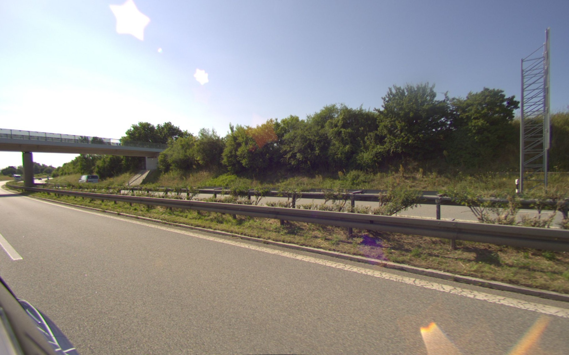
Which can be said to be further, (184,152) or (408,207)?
(184,152)

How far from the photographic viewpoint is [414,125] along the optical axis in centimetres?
2286

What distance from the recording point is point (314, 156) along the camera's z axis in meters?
28.1

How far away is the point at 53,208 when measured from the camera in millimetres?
16656

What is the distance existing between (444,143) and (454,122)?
202 cm

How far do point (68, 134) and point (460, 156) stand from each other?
4959 cm

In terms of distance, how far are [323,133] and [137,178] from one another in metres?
44.4

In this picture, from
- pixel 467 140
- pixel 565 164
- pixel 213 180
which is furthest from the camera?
pixel 213 180

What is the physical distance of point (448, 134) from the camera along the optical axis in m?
22.3

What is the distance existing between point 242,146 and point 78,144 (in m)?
26.4

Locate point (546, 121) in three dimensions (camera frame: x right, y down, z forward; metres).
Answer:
(15.66, -3.16, 17.36)

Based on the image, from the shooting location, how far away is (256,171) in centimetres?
3477

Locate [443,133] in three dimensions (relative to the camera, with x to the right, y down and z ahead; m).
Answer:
(12.45, -3.20, 22.54)

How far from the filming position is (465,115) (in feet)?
67.6

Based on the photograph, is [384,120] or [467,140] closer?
[467,140]

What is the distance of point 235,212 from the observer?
8315 millimetres

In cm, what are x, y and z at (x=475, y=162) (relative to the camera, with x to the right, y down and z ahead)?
(1331, -91, 2013)

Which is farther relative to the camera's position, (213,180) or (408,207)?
(213,180)

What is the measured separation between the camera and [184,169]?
1913 inches

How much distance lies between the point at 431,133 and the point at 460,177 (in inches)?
155

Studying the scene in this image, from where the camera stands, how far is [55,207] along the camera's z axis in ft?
56.4

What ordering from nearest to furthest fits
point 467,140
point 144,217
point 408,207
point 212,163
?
point 408,207, point 144,217, point 467,140, point 212,163

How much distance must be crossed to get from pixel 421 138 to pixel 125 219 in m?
20.9
